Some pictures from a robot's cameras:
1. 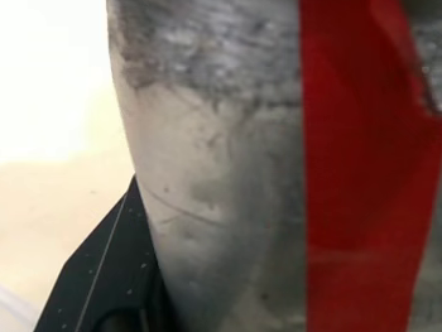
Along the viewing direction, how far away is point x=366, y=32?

1.8 inches

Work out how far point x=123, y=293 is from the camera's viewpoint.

2.4 inches

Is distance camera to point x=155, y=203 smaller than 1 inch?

no

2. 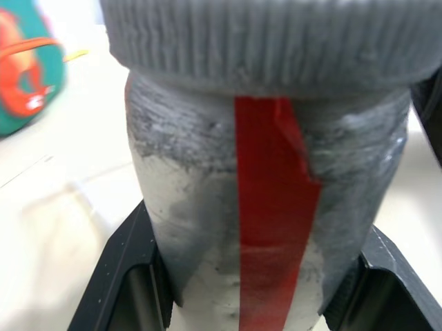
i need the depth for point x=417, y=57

1.8 inches

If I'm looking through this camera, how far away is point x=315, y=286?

2.3 inches

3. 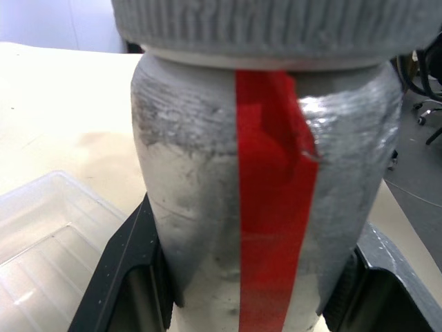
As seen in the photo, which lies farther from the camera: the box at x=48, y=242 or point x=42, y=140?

point x=42, y=140

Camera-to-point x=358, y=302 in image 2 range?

2.4 inches

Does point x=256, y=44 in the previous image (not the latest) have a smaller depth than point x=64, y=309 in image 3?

yes

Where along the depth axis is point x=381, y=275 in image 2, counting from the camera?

2.3 inches

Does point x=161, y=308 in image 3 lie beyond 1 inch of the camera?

yes

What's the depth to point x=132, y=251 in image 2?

2.4 inches

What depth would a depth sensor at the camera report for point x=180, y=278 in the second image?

2.4 inches

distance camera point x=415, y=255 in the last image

9.2 inches

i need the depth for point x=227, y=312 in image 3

2.4 inches

